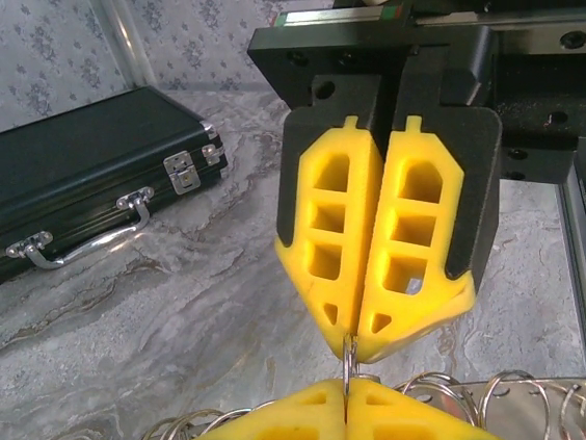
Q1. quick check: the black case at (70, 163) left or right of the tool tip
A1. left

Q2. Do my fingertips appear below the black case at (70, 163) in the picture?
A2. yes

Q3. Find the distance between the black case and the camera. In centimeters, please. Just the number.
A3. 38.1

